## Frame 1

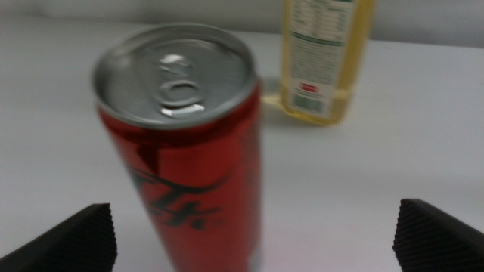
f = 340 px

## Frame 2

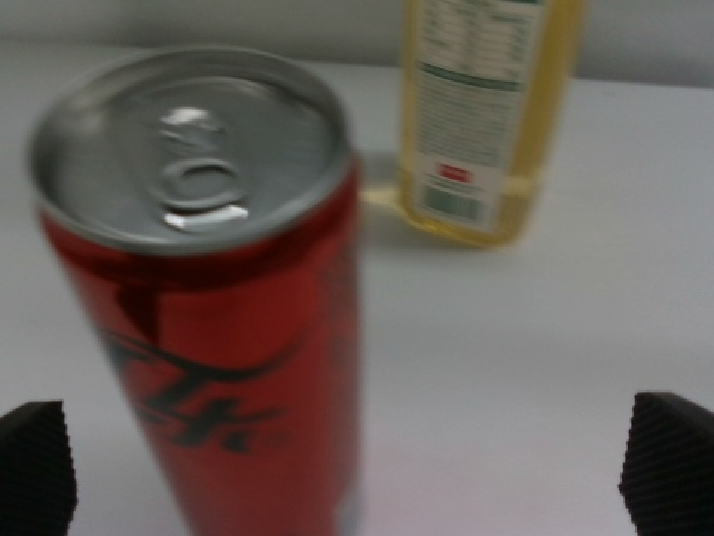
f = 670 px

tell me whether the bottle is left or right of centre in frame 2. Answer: Right.
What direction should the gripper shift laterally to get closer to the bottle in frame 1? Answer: Right.
